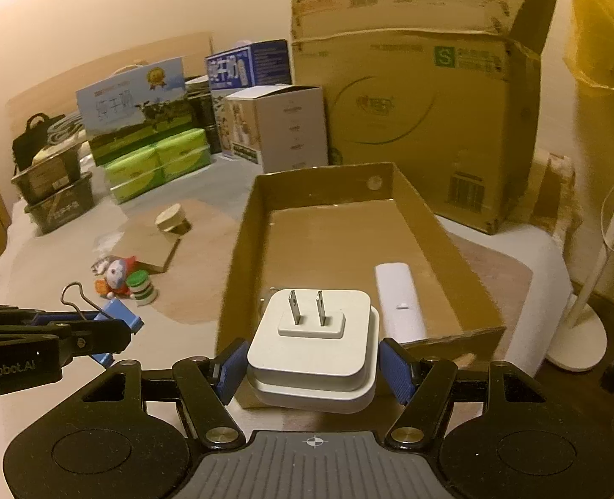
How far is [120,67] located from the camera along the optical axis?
131.6cm

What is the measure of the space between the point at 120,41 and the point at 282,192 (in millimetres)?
1697

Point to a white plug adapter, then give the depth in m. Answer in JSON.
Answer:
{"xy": [312, 347], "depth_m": 0.120}

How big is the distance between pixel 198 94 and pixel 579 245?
1.234 m

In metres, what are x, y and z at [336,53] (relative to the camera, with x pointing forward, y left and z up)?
(0.440, -0.045, 0.318)

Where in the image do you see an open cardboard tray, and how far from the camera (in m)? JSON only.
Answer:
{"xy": [424, 215], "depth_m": 0.350}

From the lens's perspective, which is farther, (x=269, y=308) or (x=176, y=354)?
(x=176, y=354)

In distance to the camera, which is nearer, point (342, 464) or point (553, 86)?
point (342, 464)

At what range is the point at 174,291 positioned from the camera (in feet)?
1.191

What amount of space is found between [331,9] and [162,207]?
0.477 meters

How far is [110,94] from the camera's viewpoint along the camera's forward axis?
1.826ft

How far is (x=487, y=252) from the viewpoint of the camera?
14.11 inches

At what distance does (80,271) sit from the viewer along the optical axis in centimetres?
42.6

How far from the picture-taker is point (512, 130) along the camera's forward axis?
325 mm

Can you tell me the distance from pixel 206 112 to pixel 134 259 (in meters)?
0.547

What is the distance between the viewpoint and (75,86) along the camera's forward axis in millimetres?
1178

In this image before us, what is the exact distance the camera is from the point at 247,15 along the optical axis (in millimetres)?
1350

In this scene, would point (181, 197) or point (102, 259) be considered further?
point (181, 197)

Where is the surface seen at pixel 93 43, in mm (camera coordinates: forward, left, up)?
(1163, 1177, 1156)
